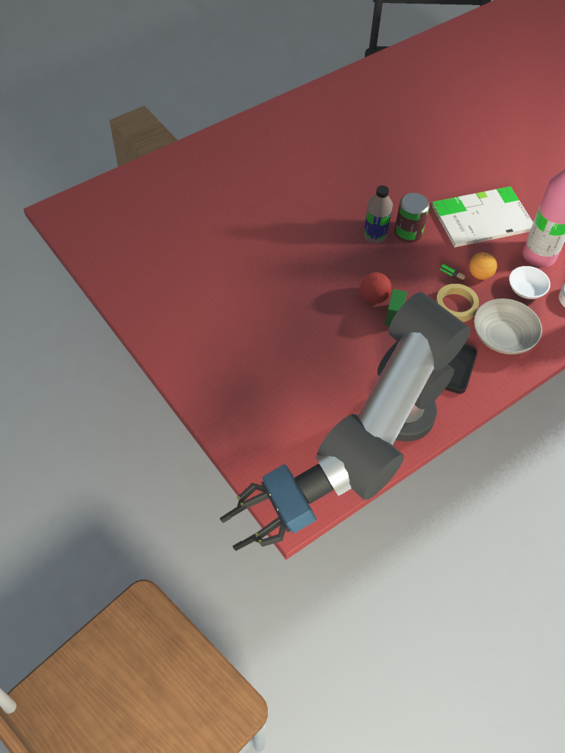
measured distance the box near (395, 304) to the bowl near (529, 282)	0.38 m
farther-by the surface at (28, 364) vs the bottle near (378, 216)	0.78 m
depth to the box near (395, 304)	1.93 m
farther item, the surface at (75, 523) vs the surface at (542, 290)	the surface at (75, 523)
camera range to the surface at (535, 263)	2.09 m
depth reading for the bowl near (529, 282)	2.05 m
